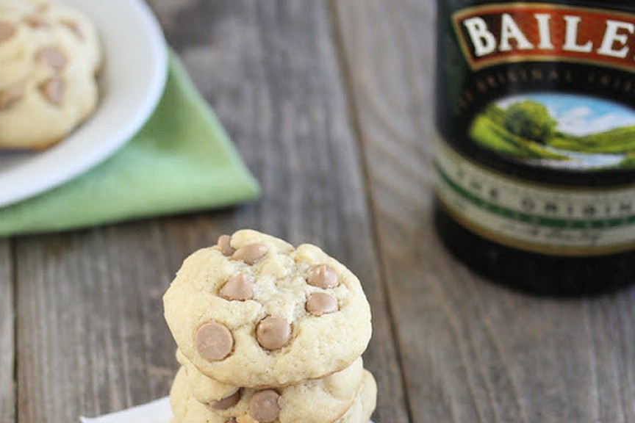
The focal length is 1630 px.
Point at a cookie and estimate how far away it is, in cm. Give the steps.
Pixel: (266, 311)
Endpoints: (164, 301), (370, 324)
Size in the image = √((370 - 164)² + (324 - 301)²) = 207 px
Real size ≈ 5.3 cm
Distance from the camera = focal length · real size / size in the image = 1630 · 5.3 / 207 = 41.7 cm
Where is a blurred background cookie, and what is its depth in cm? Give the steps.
Pixel: (31, 78)
Endpoints: (1, 11), (61, 139)
Size in the image = √((61 - 1)² + (139 - 11)²) = 141 px
Real size ≈ 4.9 cm
Distance from the camera = focal length · real size / size in the image = 1630 · 4.9 / 141 = 56.6 cm
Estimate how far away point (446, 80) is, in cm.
51.9
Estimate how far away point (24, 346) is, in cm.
51.1
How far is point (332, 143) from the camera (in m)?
0.602
